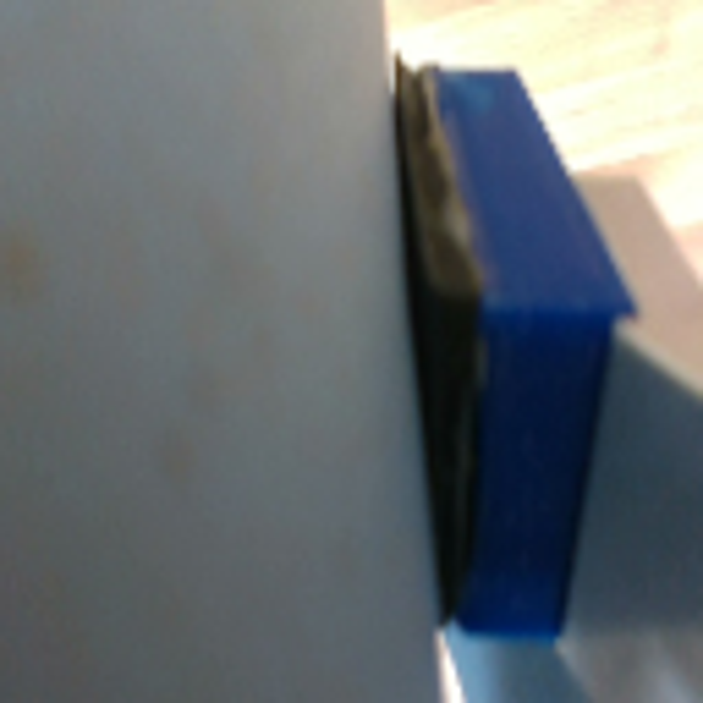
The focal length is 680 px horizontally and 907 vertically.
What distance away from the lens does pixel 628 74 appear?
334mm

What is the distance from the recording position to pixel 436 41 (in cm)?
32.7

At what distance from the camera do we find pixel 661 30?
0.33m

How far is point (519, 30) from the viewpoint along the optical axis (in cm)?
32.4

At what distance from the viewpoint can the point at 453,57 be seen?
1.081 feet

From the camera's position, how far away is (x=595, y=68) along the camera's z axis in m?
0.33

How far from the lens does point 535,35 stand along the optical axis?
12.83 inches

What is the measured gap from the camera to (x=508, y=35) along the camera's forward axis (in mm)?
326
